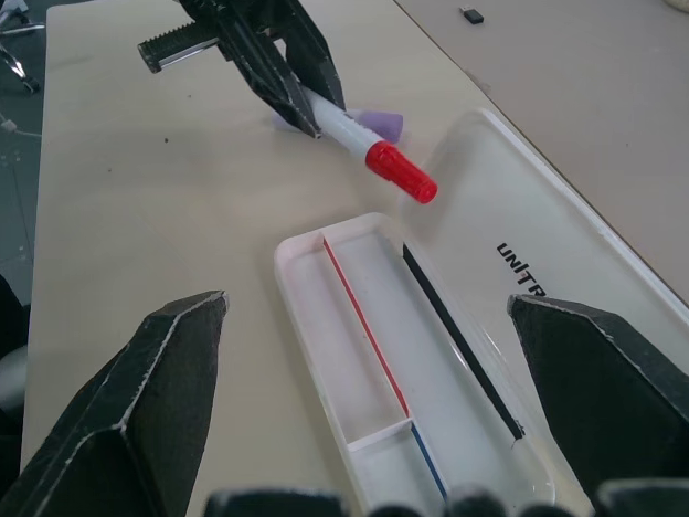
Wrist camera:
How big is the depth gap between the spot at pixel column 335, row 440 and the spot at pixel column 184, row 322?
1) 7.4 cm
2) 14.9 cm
2) 14.9 cm
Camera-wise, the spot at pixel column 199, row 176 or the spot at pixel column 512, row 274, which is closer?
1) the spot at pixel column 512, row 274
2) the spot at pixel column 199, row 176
1) the spot at pixel column 512, row 274
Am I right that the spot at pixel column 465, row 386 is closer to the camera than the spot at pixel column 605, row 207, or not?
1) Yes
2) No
1) Yes
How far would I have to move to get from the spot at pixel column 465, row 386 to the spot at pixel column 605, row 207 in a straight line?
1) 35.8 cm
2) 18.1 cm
2) 18.1 cm
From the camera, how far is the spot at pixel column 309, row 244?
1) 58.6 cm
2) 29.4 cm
2) 29.4 cm
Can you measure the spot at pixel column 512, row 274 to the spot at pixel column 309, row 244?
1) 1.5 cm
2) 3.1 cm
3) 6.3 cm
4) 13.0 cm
4) 13.0 cm
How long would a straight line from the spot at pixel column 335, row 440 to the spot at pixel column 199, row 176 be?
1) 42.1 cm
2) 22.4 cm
2) 22.4 cm
